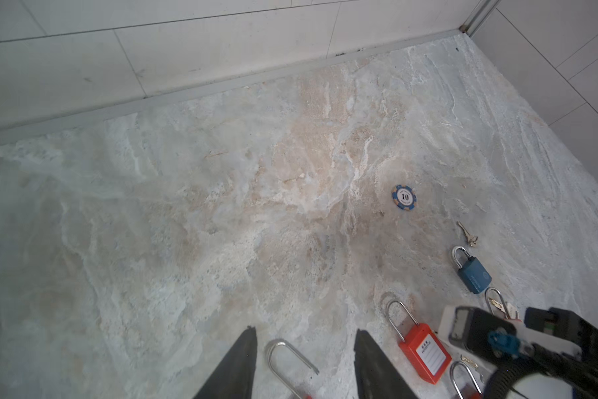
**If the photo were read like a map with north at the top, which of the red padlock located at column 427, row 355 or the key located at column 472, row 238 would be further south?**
the red padlock

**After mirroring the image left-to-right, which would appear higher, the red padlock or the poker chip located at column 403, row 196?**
the poker chip

